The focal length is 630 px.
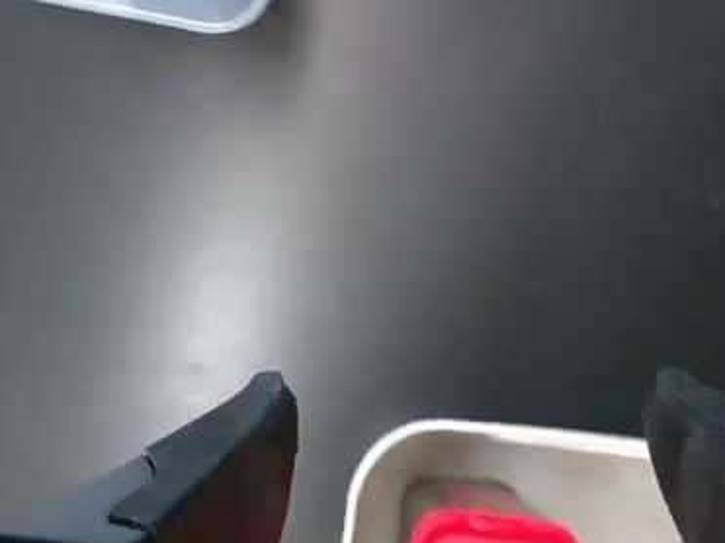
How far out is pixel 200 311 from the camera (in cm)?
26.8

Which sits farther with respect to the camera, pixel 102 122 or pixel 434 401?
pixel 102 122

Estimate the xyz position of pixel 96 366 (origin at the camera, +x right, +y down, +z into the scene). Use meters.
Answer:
(-0.107, 0.039, 0.263)

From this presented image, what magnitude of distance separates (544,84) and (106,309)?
215mm

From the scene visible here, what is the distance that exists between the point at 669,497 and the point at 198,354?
0.206m

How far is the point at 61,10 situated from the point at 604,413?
29.7cm

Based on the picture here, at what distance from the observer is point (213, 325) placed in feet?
0.874

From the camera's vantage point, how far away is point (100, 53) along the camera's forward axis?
294 mm

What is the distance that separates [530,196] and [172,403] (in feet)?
0.573

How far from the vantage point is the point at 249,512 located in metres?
0.080

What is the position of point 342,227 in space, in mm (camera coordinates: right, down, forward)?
(-8, -19, 275)

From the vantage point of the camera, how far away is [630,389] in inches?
10.05

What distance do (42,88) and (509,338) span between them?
0.231m

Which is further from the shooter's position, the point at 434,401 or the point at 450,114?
the point at 450,114

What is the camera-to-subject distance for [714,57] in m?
0.290

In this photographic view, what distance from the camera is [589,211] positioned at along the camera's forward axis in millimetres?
274

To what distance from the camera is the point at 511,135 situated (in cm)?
28.3

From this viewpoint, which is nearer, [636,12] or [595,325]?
[595,325]

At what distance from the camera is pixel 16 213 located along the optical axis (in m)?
0.279

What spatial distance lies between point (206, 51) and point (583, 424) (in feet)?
0.761

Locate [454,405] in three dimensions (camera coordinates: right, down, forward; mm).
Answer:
(38, 55, 257)
